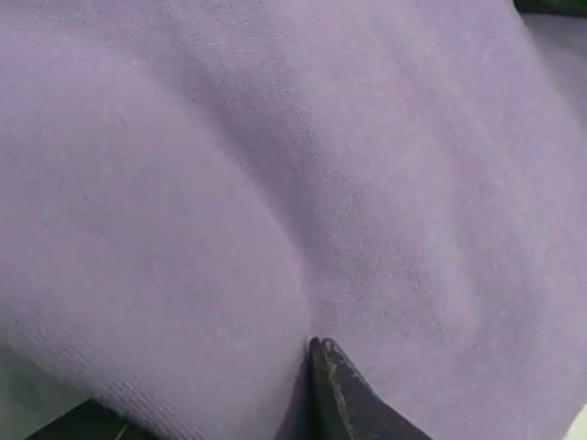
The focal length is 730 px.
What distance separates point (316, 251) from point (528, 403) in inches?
2.92

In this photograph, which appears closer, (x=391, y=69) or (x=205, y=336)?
(x=205, y=336)

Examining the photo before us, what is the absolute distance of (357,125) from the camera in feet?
0.52

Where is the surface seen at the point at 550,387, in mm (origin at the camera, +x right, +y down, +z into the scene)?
(67, 44, 188)

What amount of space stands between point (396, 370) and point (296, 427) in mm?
35

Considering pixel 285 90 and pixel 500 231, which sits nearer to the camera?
pixel 285 90

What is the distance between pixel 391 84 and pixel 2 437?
109 millimetres

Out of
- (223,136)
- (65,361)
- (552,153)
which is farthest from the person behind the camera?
(552,153)

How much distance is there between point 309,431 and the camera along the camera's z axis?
0.439ft

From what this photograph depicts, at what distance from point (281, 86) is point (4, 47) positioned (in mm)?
52

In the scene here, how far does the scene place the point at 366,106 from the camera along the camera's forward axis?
0.16 meters

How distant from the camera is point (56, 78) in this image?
125 millimetres

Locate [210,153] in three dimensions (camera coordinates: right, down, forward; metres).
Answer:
(-0.016, -0.013, 0.139)

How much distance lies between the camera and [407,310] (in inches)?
6.37

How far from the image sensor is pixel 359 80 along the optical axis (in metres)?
0.16

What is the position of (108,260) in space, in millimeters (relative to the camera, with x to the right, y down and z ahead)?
(-31, 7, 122)

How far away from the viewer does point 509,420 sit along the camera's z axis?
0.18 metres

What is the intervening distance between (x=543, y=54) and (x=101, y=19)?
128 millimetres

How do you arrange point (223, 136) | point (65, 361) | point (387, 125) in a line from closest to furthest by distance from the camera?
point (65, 361) < point (223, 136) < point (387, 125)

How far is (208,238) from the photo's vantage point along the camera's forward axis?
0.441 feet

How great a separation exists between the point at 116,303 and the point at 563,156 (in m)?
0.14

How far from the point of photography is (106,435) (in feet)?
0.30

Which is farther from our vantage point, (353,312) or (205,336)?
(353,312)
